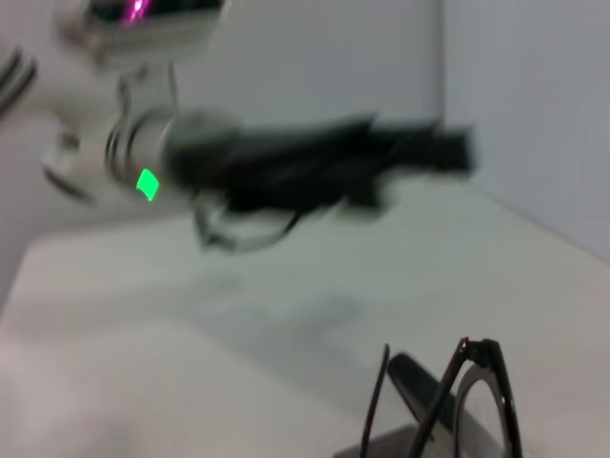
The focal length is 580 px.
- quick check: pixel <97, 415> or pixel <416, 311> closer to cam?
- pixel <97, 415>
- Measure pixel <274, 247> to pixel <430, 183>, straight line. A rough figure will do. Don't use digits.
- twenty-six centimetres
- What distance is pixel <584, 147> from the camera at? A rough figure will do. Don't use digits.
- fifty-three centimetres
